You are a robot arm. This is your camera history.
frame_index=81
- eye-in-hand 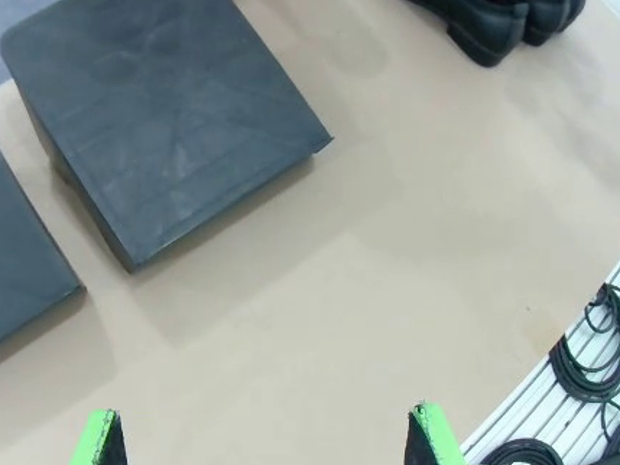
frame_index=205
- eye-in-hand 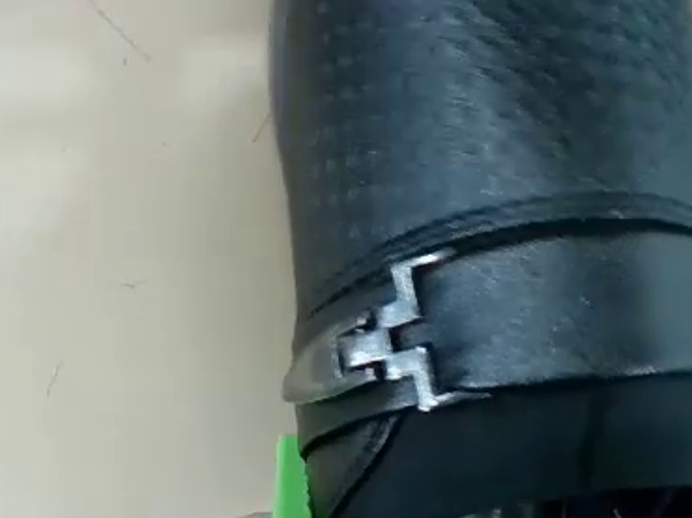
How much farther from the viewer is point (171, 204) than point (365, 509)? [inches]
It's 2.5 in farther away.
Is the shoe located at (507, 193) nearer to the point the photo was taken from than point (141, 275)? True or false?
true
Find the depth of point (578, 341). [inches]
The camera is 3.5 in from point (578, 341).
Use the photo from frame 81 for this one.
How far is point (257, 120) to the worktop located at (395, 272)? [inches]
I get 7.8 in.
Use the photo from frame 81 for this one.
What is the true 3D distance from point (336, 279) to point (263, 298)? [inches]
Approximately 2.8 in.
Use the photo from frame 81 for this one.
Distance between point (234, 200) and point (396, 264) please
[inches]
It's about 7.0 in.
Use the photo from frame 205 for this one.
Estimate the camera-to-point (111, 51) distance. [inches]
It's about 5.8 in away.
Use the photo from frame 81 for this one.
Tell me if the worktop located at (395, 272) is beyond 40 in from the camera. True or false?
false
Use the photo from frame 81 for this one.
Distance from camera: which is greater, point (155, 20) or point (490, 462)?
Probably point (490, 462).
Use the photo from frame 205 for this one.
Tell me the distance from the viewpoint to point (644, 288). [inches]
Approximately 3.6 in.
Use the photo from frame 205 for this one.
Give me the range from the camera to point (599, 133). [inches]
Around 3.8 in.
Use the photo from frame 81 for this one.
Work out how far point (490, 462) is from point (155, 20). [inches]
About 24.8 in.
